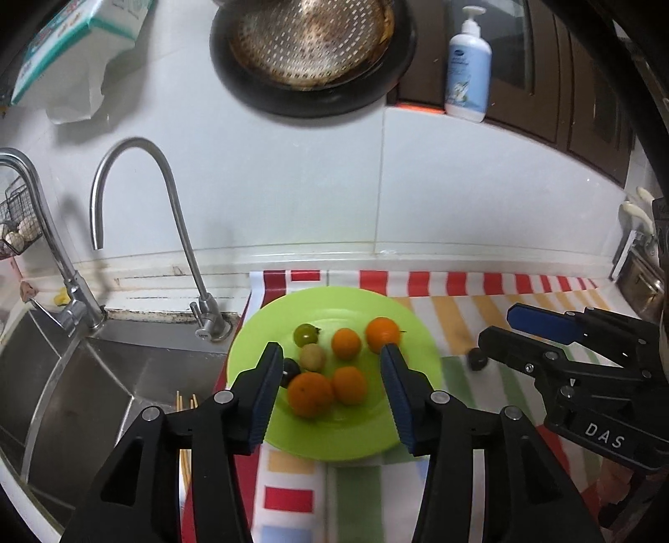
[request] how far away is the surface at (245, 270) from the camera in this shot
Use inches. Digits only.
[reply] 14.1
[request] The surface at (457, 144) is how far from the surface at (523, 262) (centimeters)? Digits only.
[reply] 24.9
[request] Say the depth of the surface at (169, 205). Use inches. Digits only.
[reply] 12.0
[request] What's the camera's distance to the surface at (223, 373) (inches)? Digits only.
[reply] 10.2
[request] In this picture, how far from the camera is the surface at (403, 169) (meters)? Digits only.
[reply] 0.292
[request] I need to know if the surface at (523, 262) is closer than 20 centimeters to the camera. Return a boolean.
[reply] false
